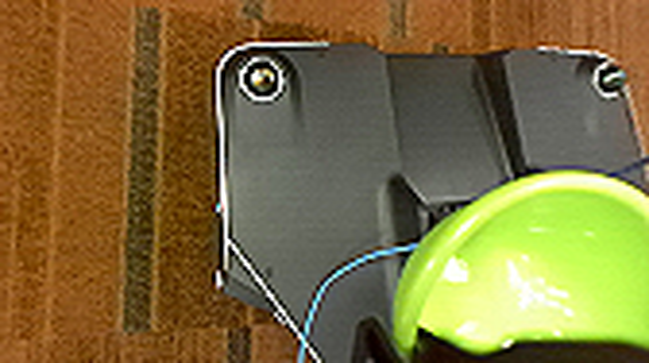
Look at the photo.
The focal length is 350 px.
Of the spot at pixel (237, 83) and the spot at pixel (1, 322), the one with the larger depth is the spot at pixel (1, 322).
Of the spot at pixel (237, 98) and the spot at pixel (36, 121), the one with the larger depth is the spot at pixel (36, 121).
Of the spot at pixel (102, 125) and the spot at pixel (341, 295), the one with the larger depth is the spot at pixel (102, 125).
